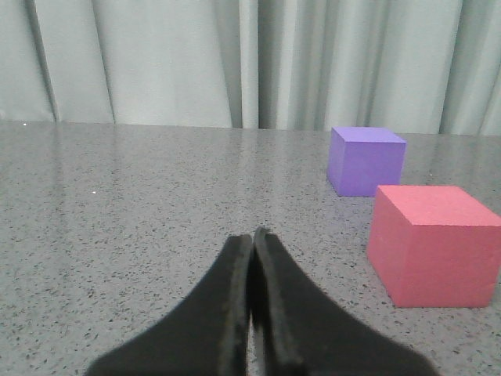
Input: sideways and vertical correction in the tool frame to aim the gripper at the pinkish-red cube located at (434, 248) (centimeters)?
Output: Right 11.0 centimeters and down 5.1 centimeters
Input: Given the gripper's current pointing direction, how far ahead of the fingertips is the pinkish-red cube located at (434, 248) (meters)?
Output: 0.100 meters
